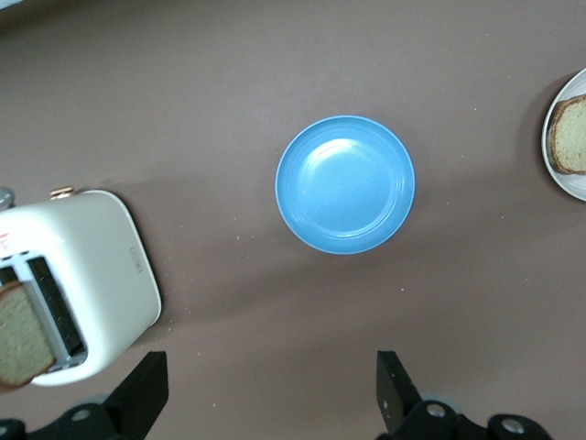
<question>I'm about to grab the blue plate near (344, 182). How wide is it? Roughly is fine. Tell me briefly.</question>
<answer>Edge to edge, the blue plate near (344, 182) spans 20 centimetres.</answer>
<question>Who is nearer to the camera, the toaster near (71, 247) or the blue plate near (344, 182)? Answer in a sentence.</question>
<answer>For the toaster near (71, 247) versus the blue plate near (344, 182), closer to the camera is the toaster.</answer>
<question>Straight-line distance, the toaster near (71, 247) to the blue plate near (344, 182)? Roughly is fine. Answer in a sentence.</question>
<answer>Going straight from the toaster near (71, 247) to the blue plate near (344, 182) covers 36 centimetres.</answer>
